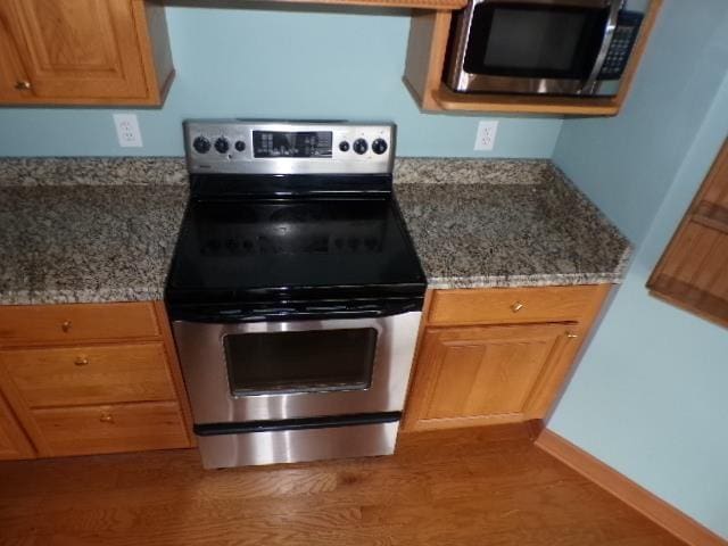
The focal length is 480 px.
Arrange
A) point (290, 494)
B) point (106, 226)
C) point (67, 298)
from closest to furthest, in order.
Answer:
1. point (67, 298)
2. point (106, 226)
3. point (290, 494)

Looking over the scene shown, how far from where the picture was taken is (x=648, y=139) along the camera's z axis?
4.29 feet

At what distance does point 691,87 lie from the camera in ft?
3.81

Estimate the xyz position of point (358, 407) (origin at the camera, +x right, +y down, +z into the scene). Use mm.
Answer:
(-17, 443, 1575)

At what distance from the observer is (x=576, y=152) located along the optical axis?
166cm

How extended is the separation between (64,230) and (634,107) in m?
1.66

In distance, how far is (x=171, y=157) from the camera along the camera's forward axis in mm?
1597

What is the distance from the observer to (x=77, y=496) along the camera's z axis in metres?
1.61

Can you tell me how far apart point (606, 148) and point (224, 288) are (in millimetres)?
1217

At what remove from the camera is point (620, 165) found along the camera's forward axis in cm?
143

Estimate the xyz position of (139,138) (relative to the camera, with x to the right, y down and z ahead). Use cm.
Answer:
(-73, -44, 155)

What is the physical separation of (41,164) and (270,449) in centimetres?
119

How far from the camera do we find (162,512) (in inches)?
62.7

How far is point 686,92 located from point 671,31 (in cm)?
17

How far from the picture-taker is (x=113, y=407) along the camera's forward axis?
1.49 m

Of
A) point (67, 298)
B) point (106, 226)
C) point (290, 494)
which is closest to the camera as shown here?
point (67, 298)

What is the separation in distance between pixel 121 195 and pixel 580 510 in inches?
75.0

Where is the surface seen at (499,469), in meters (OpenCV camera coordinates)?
(0.51, 0.74, 1.80)

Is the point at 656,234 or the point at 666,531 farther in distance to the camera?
the point at 666,531

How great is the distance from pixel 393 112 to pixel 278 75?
1.29ft

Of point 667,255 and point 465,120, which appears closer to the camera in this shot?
point 667,255

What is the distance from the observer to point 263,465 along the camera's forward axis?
5.75 feet
